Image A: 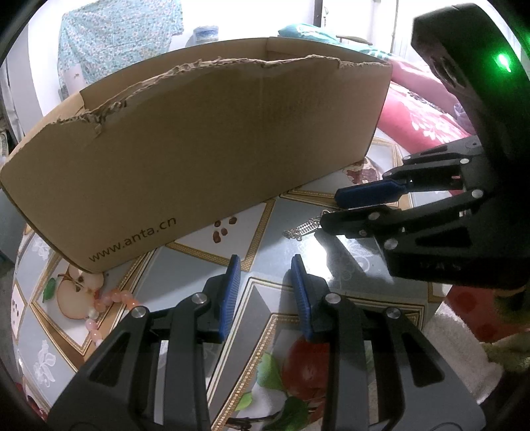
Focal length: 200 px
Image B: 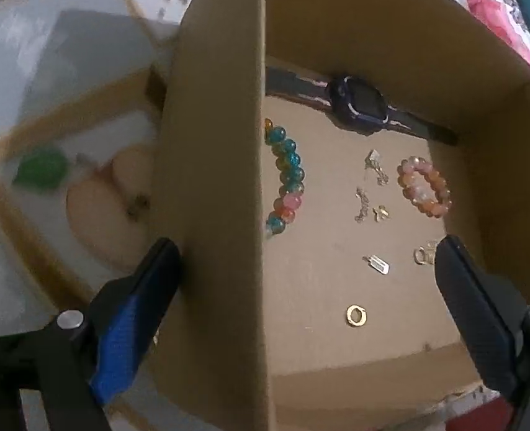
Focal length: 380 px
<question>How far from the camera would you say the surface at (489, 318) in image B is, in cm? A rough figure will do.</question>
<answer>8</answer>
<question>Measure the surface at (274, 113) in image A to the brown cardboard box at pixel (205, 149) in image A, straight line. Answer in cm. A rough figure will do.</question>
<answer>4</answer>
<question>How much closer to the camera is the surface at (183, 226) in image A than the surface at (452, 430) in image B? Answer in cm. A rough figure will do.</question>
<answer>15</answer>
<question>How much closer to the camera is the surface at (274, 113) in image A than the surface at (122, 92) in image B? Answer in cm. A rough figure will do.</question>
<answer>9</answer>
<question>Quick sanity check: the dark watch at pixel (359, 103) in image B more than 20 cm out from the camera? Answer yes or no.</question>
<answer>Yes.</answer>
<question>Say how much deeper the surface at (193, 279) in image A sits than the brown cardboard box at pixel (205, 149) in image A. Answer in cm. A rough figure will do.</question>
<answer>2</answer>
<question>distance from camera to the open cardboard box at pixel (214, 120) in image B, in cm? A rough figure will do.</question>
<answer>12</answer>
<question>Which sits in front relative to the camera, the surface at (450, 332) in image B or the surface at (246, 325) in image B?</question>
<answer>surface at (246, 325) in image B</answer>
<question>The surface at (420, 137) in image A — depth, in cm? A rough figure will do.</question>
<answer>23</answer>
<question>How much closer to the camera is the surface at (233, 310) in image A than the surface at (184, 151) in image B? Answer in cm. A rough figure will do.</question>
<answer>6</answer>
